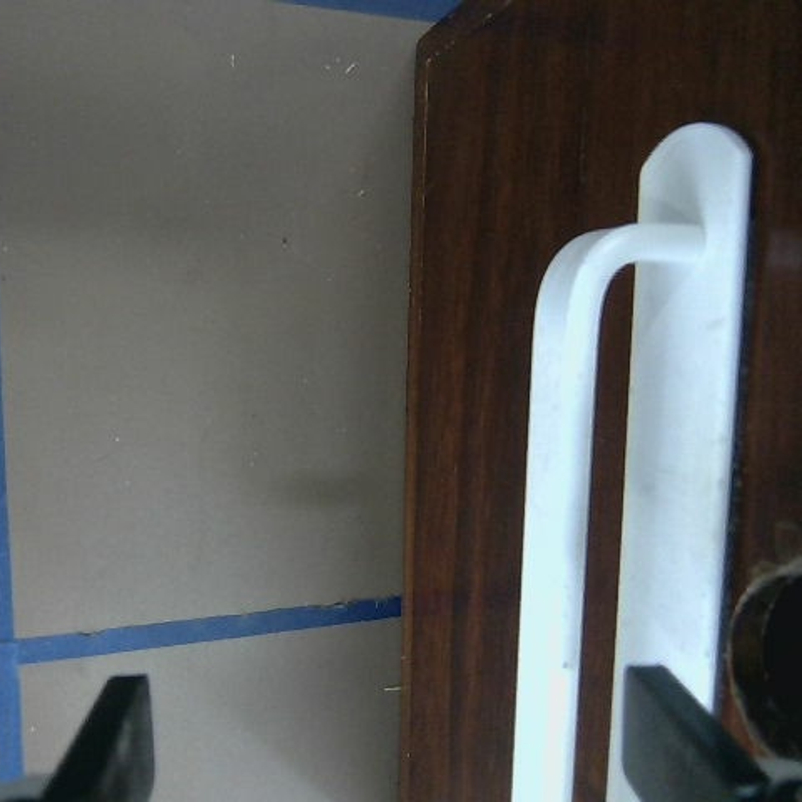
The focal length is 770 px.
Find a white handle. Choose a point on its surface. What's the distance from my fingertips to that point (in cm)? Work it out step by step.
Where the fingertips would meet: at (382, 686), depth ≈ 16.0 cm
White handle: at (685, 241), depth ≈ 15.3 cm
Forward = object depth − fingertip depth = 15.3 − 16.0 = -0.7 cm
Right of the fingertips ≈ 6.0 cm
Down from the fingertips ≈ -9.1 cm
Total distance = √(forward² + right² + down²) = √((-0.7)² + 6.0² + (-9.1)²) = 10.9 cm
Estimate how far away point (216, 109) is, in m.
0.284
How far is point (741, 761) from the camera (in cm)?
11.1
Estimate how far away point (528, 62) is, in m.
0.225
